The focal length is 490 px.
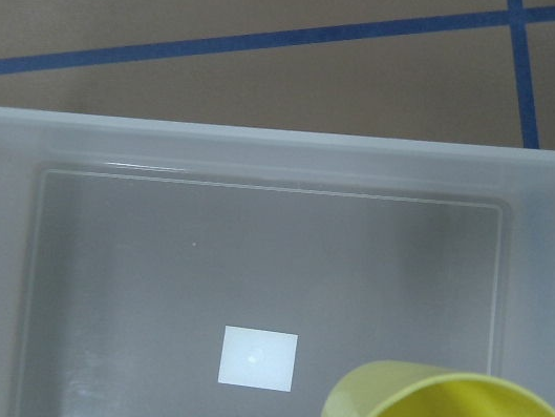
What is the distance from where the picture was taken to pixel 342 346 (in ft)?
0.848

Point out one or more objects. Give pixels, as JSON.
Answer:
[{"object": "white label", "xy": [258, 358]}]

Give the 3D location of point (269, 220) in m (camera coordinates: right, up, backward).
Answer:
(-0.004, -0.006, -0.261)

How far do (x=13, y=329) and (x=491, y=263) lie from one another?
0.259 metres

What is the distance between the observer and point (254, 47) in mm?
262

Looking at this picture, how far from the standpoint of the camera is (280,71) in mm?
261

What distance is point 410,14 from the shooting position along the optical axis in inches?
10.30

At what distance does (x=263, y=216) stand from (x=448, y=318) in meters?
0.114

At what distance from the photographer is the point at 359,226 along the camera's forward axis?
26.1cm

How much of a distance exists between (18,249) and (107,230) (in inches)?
1.87

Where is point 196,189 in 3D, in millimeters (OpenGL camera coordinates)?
(-43, 10, -261)

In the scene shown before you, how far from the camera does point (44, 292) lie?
0.267 meters

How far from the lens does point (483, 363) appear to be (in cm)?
25.8

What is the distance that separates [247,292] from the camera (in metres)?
0.260

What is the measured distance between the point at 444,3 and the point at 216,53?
0.411 ft
